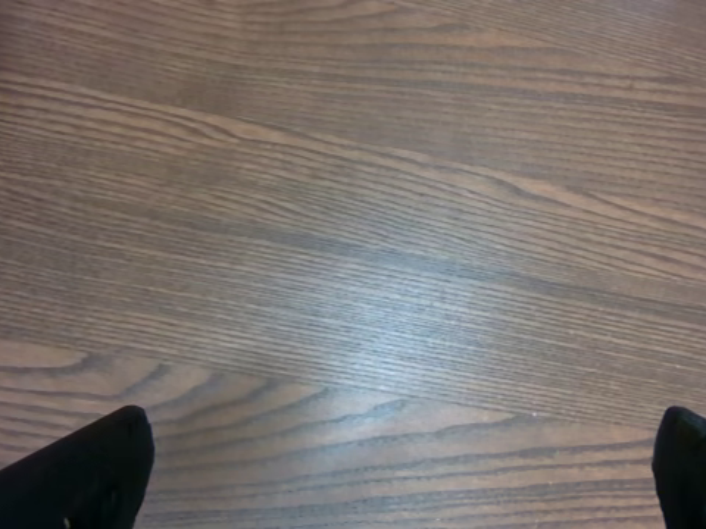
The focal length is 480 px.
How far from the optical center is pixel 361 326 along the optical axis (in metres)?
0.293

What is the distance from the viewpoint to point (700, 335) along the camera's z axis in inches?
12.23

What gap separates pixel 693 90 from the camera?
1.193ft

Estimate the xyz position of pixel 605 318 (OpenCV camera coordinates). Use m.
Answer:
(0.170, 0.036, 0.308)

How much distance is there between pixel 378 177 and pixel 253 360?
0.462ft

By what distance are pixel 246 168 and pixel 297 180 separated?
0.109 feet

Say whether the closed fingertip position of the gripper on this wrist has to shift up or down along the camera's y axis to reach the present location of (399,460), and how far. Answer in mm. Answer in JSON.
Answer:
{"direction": "down", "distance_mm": 80}

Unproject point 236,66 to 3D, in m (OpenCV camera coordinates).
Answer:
(-0.078, -0.134, 0.330)

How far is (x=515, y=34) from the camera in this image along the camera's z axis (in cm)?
36.0

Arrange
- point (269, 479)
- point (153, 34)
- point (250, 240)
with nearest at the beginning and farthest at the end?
point (269, 479) < point (250, 240) < point (153, 34)

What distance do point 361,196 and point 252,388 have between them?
0.136 metres

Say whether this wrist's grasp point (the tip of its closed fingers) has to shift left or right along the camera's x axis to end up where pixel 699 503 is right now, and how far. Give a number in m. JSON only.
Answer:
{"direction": "right", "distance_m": 0.047}

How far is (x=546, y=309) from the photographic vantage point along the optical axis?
306 mm

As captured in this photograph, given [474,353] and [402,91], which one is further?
[402,91]

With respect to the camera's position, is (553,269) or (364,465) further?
(553,269)

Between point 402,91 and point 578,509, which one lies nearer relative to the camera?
point 578,509

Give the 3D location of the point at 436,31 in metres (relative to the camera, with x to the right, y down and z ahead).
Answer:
(0.062, -0.175, 0.353)

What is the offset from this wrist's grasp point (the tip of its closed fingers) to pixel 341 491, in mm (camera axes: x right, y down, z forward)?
(-14, 94, 175)

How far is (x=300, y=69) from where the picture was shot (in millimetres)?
334

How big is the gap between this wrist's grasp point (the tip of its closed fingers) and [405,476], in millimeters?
202

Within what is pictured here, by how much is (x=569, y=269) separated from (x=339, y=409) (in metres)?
0.179

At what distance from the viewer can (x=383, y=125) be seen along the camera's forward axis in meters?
0.329

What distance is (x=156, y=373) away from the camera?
0.911ft

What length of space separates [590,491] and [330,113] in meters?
0.295

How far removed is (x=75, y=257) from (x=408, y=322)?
19.8 cm

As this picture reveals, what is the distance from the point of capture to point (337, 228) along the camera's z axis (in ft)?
1.008

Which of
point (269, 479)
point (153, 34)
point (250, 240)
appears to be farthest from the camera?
point (153, 34)
